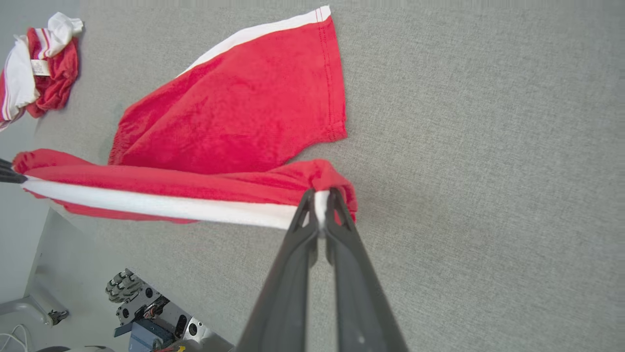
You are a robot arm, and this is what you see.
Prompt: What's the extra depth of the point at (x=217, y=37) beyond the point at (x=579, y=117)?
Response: My estimate is 5 inches.

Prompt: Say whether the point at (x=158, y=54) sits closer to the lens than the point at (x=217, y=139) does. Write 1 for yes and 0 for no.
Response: 0

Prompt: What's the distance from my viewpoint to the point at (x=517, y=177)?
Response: I'd say 8 inches.

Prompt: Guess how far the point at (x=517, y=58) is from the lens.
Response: Approximately 9 inches.

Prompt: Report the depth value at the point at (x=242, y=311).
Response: Roughly 11 inches.

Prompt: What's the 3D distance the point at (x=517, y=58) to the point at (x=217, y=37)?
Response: Straight line: 14 inches.

